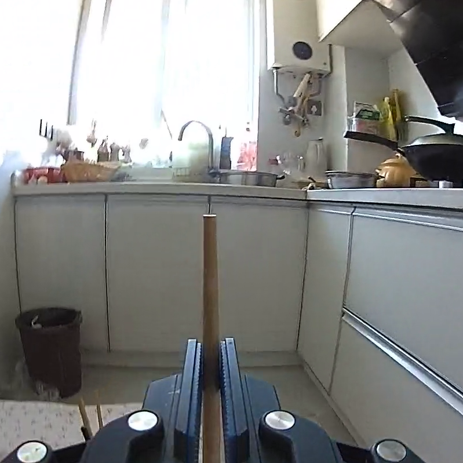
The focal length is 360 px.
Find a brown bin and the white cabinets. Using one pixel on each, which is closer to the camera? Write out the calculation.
Brown bin: at (50, 349), depth ≈ 111.4 cm
White cabinets: at (159, 274), depth ≈ 138.5 cm
Depths: 111.4 < 138.5
Answer: brown bin
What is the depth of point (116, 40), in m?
1.803
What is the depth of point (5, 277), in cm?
122.9
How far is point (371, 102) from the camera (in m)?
1.536
